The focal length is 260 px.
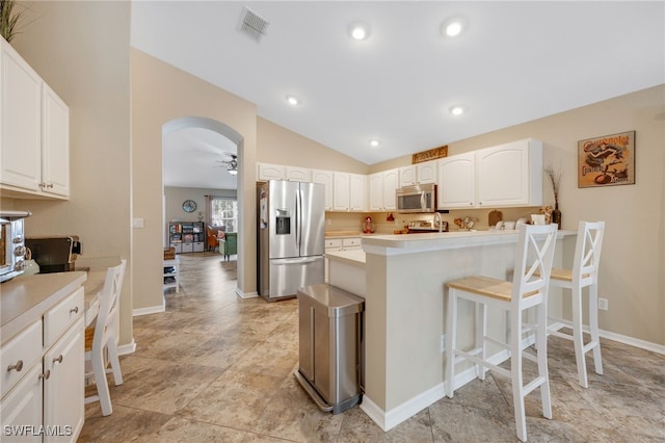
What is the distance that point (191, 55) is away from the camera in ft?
11.2

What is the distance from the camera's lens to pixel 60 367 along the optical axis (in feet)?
3.79

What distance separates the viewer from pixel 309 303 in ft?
6.25

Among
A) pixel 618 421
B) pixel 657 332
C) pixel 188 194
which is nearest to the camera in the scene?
pixel 618 421

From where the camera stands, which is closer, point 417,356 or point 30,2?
point 417,356

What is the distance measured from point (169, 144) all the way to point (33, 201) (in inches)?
185

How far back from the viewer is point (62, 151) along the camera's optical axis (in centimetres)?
213

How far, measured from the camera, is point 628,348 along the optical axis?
8.39 ft

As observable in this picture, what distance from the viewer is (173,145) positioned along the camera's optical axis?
21.1 feet

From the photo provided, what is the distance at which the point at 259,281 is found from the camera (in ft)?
14.1

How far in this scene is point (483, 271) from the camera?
2.12 meters

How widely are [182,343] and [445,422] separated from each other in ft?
8.00

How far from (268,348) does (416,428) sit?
58.8 inches

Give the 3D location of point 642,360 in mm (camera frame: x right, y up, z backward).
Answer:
(2753, -1231, -2350)

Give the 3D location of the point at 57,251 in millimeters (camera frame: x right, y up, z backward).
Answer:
(-2082, -224, -2006)

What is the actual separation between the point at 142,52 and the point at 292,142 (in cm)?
243

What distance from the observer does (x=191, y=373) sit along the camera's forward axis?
2143mm

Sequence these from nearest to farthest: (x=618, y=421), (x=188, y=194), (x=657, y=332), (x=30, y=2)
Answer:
(x=618, y=421)
(x=30, y=2)
(x=657, y=332)
(x=188, y=194)

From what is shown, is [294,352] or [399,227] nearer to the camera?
[294,352]

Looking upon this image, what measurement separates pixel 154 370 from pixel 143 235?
77.5 inches

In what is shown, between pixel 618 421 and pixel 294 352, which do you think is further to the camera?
pixel 294 352

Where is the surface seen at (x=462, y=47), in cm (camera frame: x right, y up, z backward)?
(122, 163, -248)

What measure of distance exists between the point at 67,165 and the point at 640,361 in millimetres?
5194
